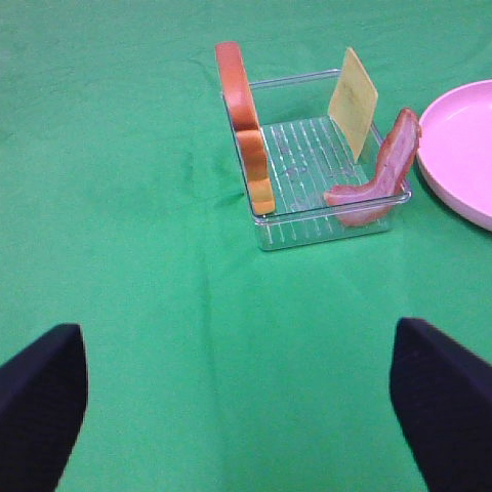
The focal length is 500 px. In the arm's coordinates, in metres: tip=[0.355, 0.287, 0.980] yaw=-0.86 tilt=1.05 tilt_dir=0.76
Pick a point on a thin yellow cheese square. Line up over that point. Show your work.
Thin yellow cheese square: pixel (354, 104)
Spot straight below the gripper: below the picture
Gap right in the picture ≈ 0.106 m
Gap up in the picture ≈ 0.356 m
Picture right, in the arm's axes = (cos(yaw), sin(yaw)) = (cos(-0.86), sin(-0.86)) = (0.652, -0.758)
Picture up, in the arm's axes = (-sin(yaw), cos(yaw)) = (0.758, 0.652)
Move = gap right × picture right + gap up × picture up = 0.106 × (0.652, -0.758) + 0.356 × (0.758, 0.652) = (0.339, 0.152) m
Target = tip + move = (0.355, 0.287) + (0.339, 0.152) = (0.694, 0.439) m
Length of the move = √(0.339² + 0.152²) = 0.372 m
Lined up already (within 0.02 m)? 0.372 ≥ 0.02, so no
